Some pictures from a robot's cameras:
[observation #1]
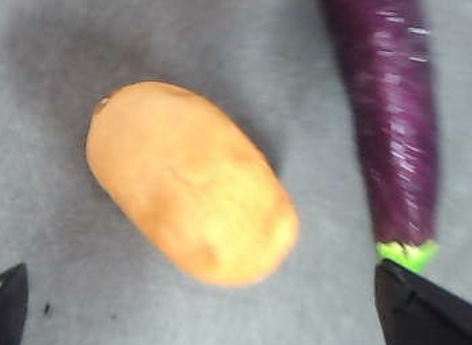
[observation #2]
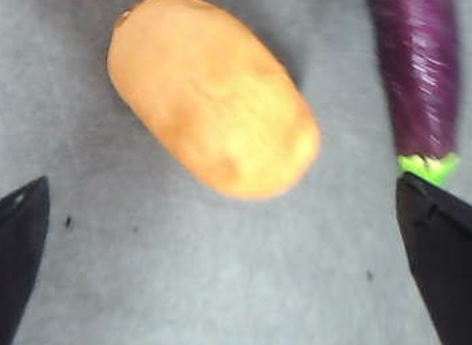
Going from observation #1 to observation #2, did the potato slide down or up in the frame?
up
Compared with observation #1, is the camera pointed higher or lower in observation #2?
lower
